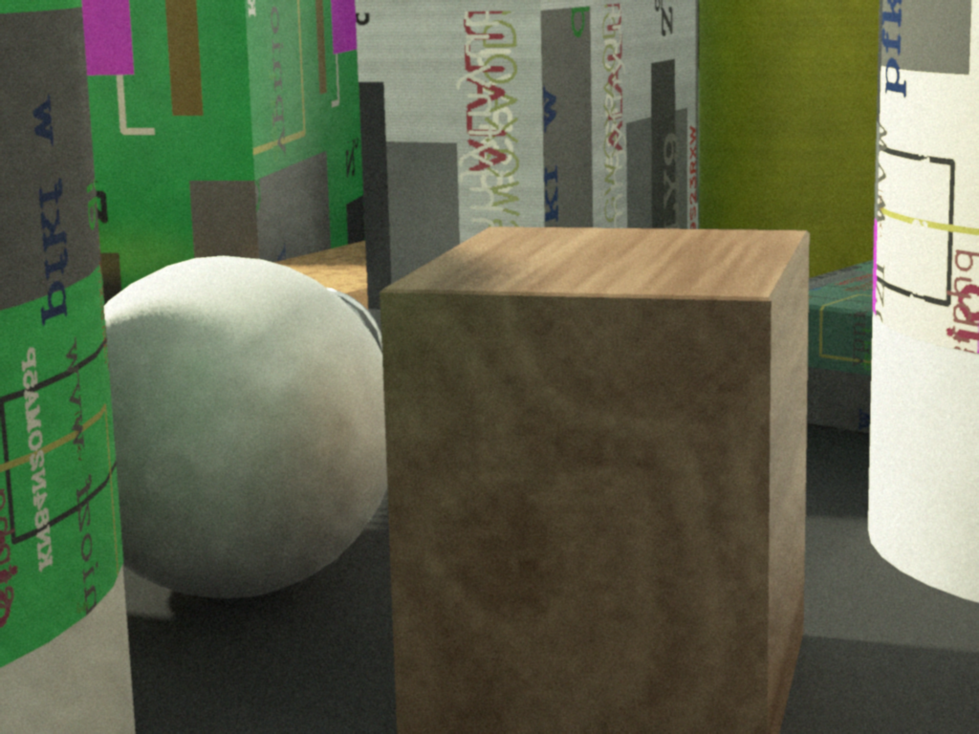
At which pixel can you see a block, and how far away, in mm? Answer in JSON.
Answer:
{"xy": [598, 481], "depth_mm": 218}

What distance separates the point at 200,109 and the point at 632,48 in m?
0.102

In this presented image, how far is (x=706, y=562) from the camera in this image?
0.712 feet

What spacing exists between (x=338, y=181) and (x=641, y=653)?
27.7 cm

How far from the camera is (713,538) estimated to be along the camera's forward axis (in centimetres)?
21.6

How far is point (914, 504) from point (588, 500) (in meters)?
0.093

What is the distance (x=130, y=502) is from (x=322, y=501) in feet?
0.094

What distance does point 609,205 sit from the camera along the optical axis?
359 millimetres

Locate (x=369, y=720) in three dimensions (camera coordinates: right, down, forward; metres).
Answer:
(-0.016, 0.048, 0.245)

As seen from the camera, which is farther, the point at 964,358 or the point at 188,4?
the point at 188,4

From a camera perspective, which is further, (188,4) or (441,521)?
(188,4)

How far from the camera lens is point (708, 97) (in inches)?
19.11

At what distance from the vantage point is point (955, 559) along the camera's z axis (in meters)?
0.285

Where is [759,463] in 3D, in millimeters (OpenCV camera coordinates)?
(32, 11, 213)

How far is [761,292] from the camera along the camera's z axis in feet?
0.693

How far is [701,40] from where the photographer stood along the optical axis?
489mm

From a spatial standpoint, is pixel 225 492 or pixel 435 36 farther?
pixel 435 36

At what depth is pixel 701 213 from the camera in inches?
19.67
